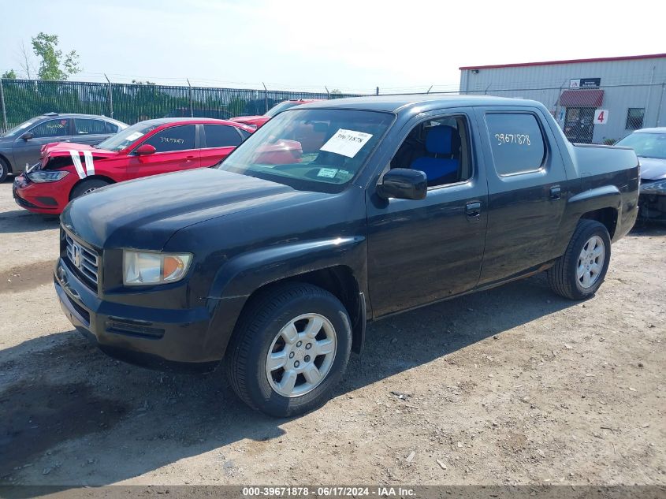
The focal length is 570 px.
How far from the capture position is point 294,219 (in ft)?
11.1

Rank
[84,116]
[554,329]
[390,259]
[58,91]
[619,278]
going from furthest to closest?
[58,91] > [84,116] > [619,278] > [554,329] > [390,259]

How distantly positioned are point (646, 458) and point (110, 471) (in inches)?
115

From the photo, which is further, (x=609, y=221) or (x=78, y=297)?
(x=609, y=221)

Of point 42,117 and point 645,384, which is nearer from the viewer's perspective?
point 645,384

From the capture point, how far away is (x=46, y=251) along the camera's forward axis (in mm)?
7254

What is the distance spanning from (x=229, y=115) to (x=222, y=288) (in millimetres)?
20916

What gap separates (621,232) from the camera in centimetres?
591

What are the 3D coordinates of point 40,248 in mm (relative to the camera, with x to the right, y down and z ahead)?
(-3755, -10, 7379)

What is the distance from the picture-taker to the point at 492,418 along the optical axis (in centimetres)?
359

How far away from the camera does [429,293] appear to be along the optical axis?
4.20m

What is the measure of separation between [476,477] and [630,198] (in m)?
4.00

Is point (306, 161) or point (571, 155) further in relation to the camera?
point (571, 155)

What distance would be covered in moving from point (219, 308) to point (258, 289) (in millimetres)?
346

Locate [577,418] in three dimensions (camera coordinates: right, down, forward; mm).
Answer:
(1537, 1061, 3615)

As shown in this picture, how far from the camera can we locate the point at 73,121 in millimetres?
12211

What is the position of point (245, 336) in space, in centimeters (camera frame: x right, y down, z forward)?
(-49, 49, 323)

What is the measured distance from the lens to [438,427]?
11.4ft

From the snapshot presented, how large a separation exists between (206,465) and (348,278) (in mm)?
1399

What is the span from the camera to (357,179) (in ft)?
12.1

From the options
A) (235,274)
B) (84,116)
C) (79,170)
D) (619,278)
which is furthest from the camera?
(84,116)

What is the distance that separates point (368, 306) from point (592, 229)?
2.78 m

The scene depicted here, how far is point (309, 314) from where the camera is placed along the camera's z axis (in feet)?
11.2
